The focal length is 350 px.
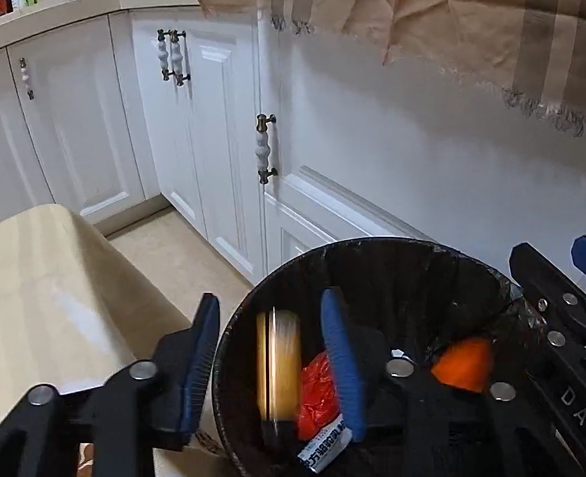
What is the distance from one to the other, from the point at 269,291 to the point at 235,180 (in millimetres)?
432

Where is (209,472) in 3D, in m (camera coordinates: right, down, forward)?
(-0.039, 0.117, 0.144)

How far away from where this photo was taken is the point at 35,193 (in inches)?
32.57

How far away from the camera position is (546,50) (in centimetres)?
16.6

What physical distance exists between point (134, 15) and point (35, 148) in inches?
18.07

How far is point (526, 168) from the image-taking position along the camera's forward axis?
0.859 ft

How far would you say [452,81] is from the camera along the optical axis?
28.0cm

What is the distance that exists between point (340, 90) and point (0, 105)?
0.857 m

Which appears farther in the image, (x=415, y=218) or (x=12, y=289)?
(x=415, y=218)

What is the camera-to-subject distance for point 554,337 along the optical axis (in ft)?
0.268

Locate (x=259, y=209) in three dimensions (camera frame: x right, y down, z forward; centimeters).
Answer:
(-6.4, -5.5, 66.7)

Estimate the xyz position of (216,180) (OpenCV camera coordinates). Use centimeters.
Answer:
(-16.9, -12.7, 75.6)

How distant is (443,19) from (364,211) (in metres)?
0.279

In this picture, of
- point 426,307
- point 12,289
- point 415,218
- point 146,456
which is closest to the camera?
point 146,456

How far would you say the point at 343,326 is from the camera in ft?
0.335

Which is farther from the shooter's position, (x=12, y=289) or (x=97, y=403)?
(x=12, y=289)

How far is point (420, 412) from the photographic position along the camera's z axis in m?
0.067

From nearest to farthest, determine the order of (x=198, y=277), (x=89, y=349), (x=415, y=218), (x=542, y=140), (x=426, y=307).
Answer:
(x=89, y=349)
(x=542, y=140)
(x=426, y=307)
(x=415, y=218)
(x=198, y=277)

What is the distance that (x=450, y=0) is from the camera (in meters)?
0.196

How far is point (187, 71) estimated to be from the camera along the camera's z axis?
632 millimetres

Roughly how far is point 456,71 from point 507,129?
83 millimetres

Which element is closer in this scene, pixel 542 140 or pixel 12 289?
pixel 12 289

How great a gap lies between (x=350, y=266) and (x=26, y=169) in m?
0.942
